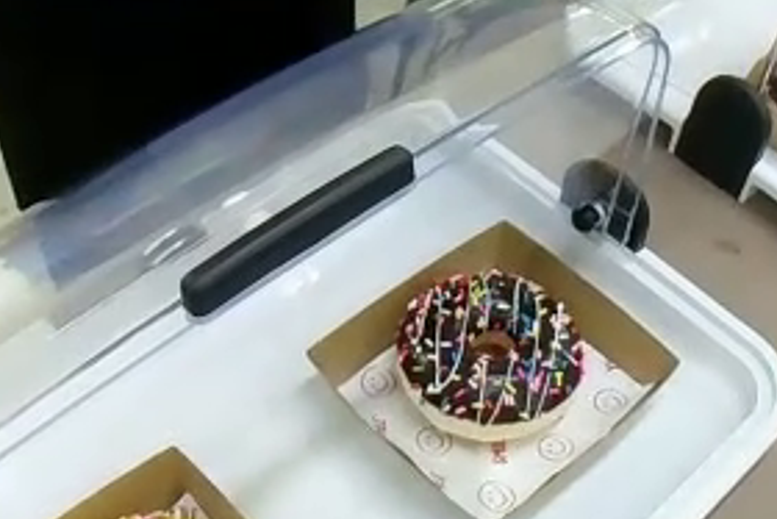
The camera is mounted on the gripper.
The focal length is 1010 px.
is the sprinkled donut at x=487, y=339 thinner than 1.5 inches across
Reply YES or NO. NO
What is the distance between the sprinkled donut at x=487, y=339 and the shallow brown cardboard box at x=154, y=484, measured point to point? 7.0 inches
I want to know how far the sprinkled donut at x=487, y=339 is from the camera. 19.8 inches
